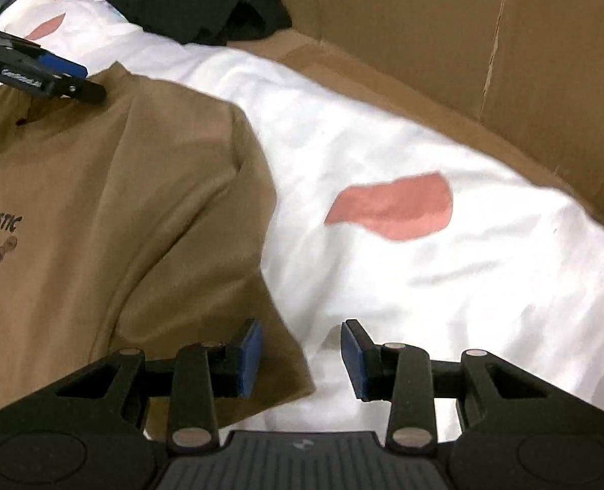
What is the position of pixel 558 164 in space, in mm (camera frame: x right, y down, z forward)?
(198, -62, 236)

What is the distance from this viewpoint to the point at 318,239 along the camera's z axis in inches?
8.18

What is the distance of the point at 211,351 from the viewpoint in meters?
0.10

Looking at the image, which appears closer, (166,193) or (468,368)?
(468,368)

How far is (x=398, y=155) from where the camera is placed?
0.787 feet

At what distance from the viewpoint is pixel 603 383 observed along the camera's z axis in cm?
13.8

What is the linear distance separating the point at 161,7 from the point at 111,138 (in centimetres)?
22.8

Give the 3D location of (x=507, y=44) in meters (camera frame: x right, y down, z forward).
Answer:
(0.148, -0.145, 0.213)

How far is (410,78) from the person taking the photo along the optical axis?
31.7 cm

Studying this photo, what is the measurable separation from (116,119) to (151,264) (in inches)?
6.42

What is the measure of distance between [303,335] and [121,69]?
0.31m

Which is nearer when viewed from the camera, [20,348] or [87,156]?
[20,348]

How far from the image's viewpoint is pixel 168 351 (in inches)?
6.95

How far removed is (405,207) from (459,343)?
0.09 metres

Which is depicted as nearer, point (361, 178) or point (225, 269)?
point (225, 269)

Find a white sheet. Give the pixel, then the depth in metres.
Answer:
[459, 261], 0.189 metres

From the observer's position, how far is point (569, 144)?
21.8cm

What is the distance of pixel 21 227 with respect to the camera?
242 millimetres

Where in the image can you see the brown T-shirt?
[106, 211]
